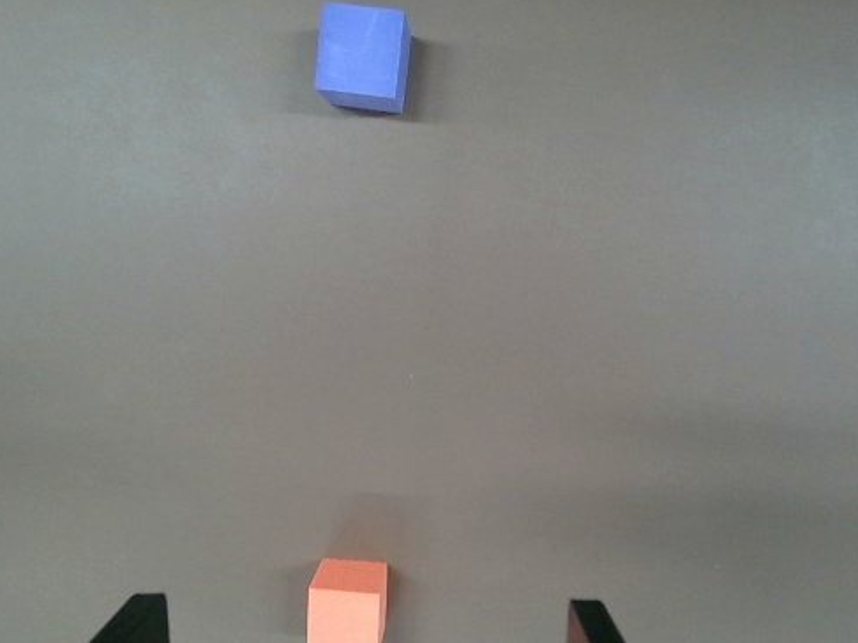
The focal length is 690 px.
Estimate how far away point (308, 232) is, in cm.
57.2
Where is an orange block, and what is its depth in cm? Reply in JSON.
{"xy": [346, 606], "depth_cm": 57.3}
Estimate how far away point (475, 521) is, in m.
0.61
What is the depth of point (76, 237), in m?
0.58
